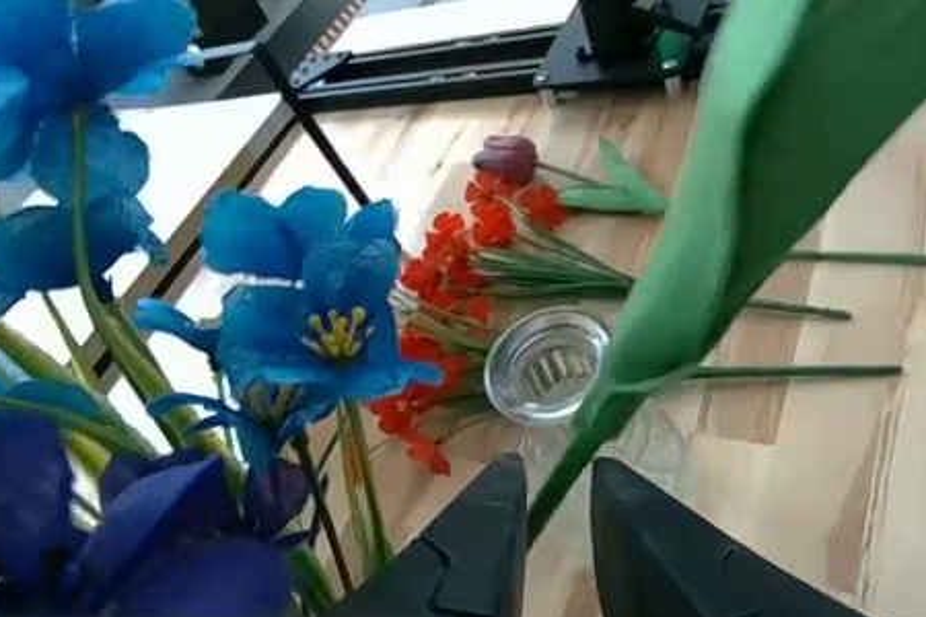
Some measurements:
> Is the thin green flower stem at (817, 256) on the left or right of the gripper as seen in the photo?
right
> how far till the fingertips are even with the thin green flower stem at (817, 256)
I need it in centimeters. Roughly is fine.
28
